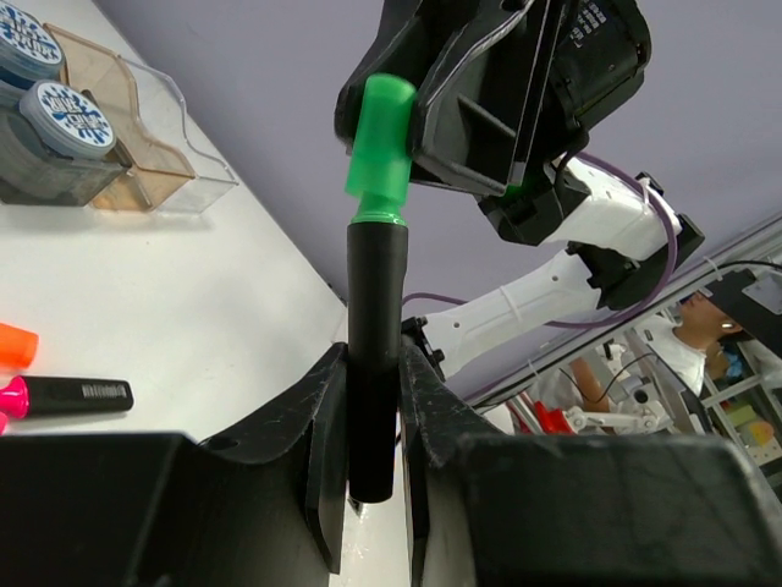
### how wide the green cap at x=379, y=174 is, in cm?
1.4cm

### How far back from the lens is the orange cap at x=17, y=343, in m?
0.298m

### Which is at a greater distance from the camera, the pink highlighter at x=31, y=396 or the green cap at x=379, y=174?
the pink highlighter

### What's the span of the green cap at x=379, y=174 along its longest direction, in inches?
1.5in

